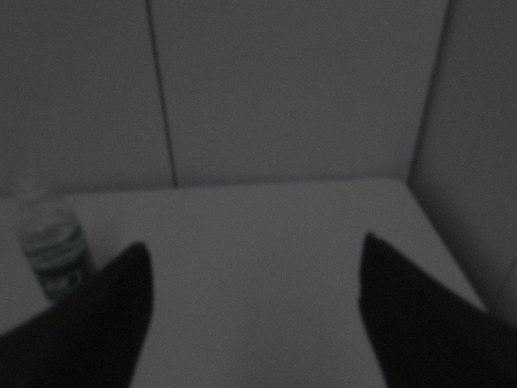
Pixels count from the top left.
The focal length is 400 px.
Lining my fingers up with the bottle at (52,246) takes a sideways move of 7.7 inches left.
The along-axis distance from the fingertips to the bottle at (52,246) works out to 9.3 inches.
